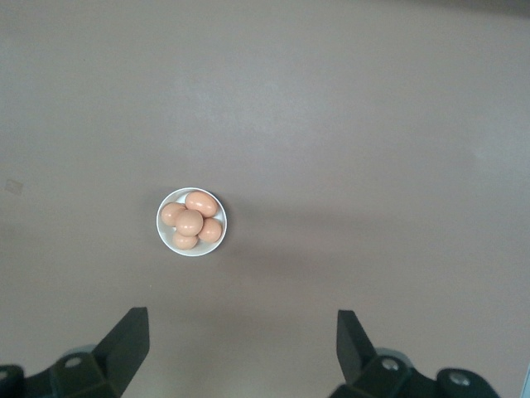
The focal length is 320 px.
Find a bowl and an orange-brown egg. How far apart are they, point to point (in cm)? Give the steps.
Bowl: pixel (166, 231), depth ≈ 55.4 cm
Orange-brown egg: pixel (188, 223), depth ≈ 52.2 cm
Difference in the image plane ≈ 4.8 cm
Depth difference = 55.4 - 52.2 = 3.2 cm
Distance = sqrt(difference in the image plane^2 + depth difference^2) = sqrt(4.8^2 + 3.2^2) = 5.8 cm
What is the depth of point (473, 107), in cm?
56.6
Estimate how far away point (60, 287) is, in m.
0.605
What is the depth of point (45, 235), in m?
0.590
